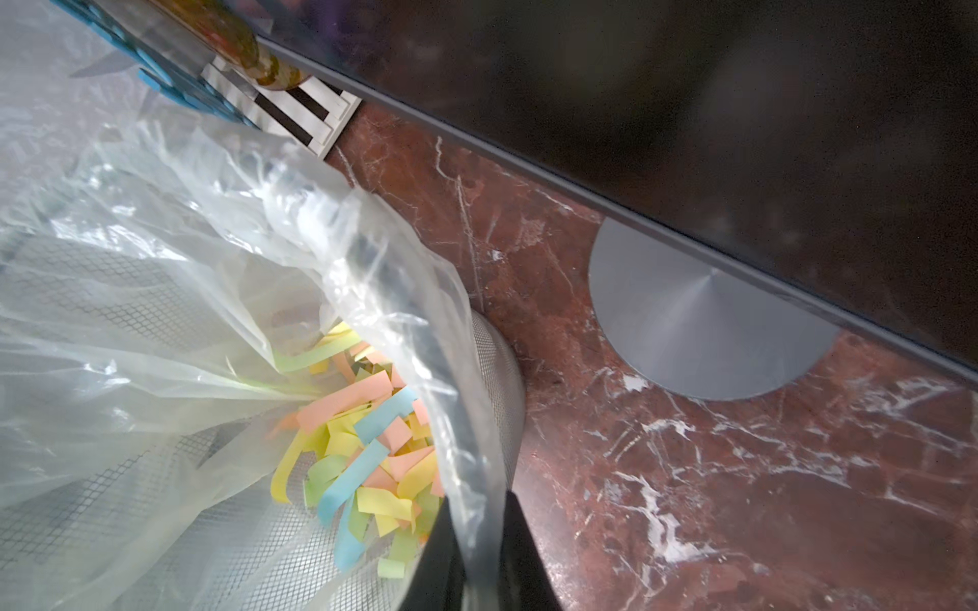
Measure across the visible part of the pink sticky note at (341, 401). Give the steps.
Physical size ≈ 8.2 cm
Edge pixels: (299, 423), (389, 378)
Size in the image = √((389 − 299)² + (423 − 378)²) = 101 px
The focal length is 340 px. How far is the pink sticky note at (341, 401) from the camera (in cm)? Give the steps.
Distance = focal length × physical size ÷ size in the image = 340 × 8.2 ÷ 101 = 27.6 cm
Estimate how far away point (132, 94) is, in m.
0.403
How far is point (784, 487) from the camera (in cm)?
28.5
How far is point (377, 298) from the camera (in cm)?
8.0
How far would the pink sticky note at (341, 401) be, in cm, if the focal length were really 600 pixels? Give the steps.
Distance = focal length × physical size ÷ size in the image = 600 × 8.2 ÷ 101 = 48.7 cm
